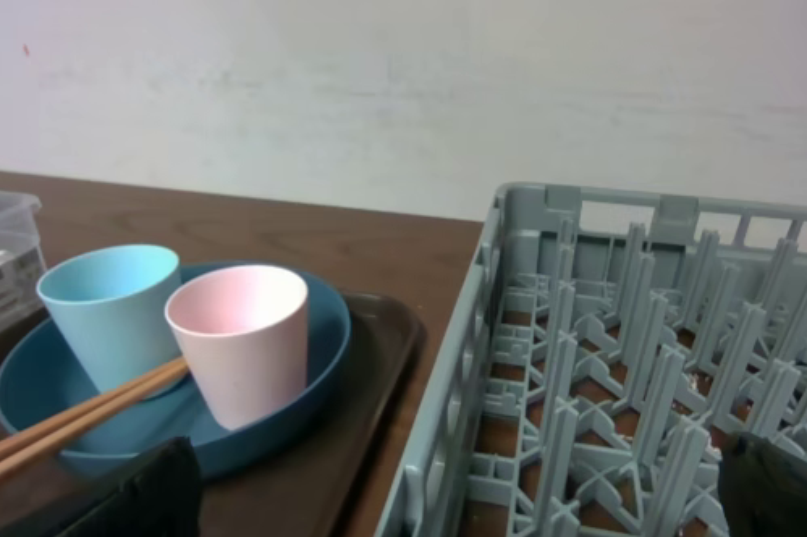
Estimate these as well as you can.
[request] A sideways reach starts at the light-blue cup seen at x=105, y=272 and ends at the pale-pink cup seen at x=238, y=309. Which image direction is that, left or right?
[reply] right
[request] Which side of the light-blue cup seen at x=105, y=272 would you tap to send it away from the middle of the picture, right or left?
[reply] right
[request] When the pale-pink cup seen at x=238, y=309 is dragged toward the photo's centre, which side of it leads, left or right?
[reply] right
